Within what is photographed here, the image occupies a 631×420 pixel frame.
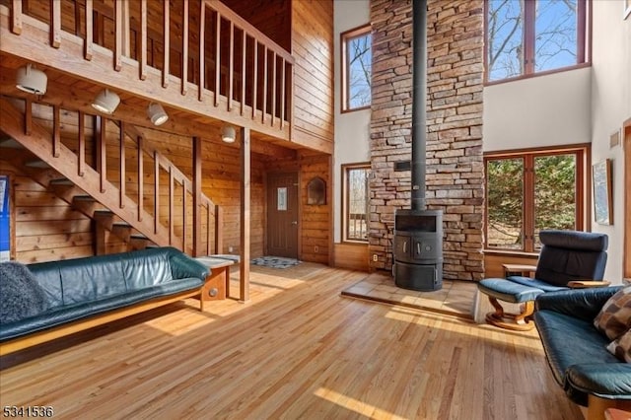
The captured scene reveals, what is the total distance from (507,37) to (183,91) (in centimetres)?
467

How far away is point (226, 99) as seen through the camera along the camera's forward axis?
3.45 metres

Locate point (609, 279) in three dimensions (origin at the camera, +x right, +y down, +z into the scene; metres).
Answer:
(3.21, 0.76, 3.29)

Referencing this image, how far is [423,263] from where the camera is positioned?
4156 mm

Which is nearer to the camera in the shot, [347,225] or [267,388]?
[267,388]

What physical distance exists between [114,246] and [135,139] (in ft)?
5.40

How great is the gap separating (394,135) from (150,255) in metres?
4.17

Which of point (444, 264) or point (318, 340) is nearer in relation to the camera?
point (318, 340)

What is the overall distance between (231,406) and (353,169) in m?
4.71

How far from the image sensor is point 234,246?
625cm

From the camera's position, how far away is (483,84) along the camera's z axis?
15.0 feet

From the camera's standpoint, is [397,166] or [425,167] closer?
[425,167]

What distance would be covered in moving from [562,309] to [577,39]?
3881mm

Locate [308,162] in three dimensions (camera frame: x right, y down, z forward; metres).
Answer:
(-0.16, -1.01, 6.35)

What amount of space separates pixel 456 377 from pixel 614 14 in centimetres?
399

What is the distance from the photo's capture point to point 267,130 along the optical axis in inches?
163

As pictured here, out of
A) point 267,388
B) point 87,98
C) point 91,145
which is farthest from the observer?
point 91,145

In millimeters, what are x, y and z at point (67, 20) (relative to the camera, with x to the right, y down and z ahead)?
(-3433, -2627, 4172)

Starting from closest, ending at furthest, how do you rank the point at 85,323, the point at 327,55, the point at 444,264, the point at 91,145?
the point at 85,323
the point at 91,145
the point at 444,264
the point at 327,55

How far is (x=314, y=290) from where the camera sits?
436 cm

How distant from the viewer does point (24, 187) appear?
11.8ft

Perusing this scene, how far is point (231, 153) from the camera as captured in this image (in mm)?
6203

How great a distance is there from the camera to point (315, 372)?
2.26 metres
